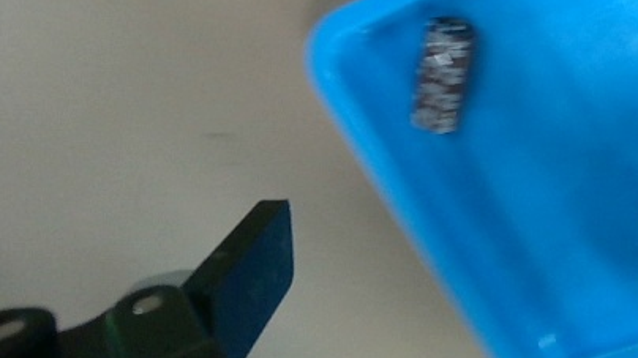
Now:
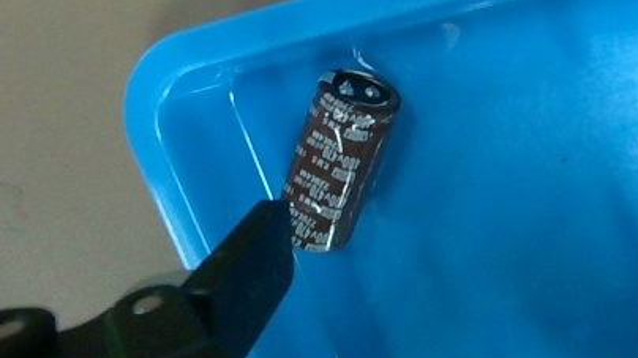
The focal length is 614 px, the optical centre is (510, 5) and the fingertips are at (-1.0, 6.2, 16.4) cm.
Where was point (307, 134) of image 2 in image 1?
[422, 60]
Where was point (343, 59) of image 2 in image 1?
[436, 10]
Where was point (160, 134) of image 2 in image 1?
[333, 77]
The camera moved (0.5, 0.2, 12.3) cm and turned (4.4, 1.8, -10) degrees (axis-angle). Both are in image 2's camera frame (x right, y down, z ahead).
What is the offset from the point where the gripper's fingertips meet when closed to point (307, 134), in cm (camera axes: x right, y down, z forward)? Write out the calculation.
Same point in image 1: (422, 60)
Lens distortion: small
Without the rotation = (422, 60) rotated by (-4.4, -1.8, 10) degrees = (389, 90)
Parallax in x = 389 − 307 = 82 px
Pixels from centre = 389 − 510 = -121 px
Depth = (focal length × move right − pixels from centre × move ahead) ÷ parallax = (614 × 0.5 − (-121) × 12.3) ÷ 82 = (307 − (-1488.3)) ÷ 82 = 1795.3 ÷ 82 = 21.9 cm
Right of the camera = (x − centre x) × depth ÷ focal length = (307 − 510) × 21.9 ÷ 614 = -7.2 cm
Down from the camera = (y − centre y) × depth ÷ focal length = (134 − 5) × 21.9 ÷ 614 = 4.6 cm
Offset = (right, down, depth) − fingertips = (-7.2, 4.6, 21.9) − (-1.0, 6.2, 16.4) = (-6.2, -1.6, 5.5) cm
Between the fingers? no
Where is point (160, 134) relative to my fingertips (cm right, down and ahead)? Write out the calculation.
Same point in image 1: (333, 77)
Lens distortion: small
Without the rotation = (333, 77) rotated by (-4.4, -1.8, 10) degrees = (296, 92)
Parallax in x = 296 − 160 = 136 px
Pixels from centre = 296 − 510 = -214 px
Depth = (focal length × move right − pixels from centre × move ahead) ÷ parallax = (614 × 0.5 − (-214) × 12.3) ÷ 136 = (307 − (-2632.2)) ÷ 136 = 2939.2 ÷ 136 = 21.6 cm
Right of the camera = (x − centre x) × depth ÷ focal length = (160 − 510) × 21.6 ÷ 614 = -12.3 cm
Down from the camera = (y − centre y) × depth ÷ focal length = (134 − 5) × 21.6 ÷ 614 = 4.5 cm
Offset = (right, down, depth) − fingertips = (-12.3, 4.5, 21.6) − (-1.0, 6.2, 16.4) = (-11.3, -1.7, 5.2) cm
Between the fingers? no
